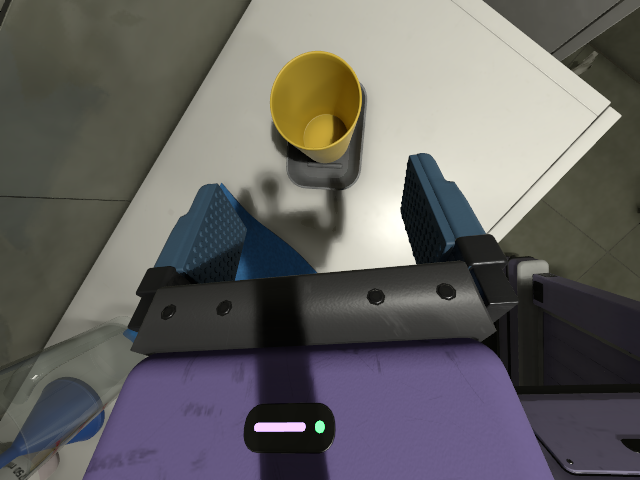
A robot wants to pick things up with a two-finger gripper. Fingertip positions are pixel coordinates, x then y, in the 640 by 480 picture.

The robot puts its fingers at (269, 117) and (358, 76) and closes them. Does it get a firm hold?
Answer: Yes

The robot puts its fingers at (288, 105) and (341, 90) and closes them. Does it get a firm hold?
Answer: No

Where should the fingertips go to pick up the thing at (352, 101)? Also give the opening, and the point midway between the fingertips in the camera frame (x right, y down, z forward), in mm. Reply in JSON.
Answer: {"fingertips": [[292, 153], [361, 128]], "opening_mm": 90, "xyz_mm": [8, -123, 290]}

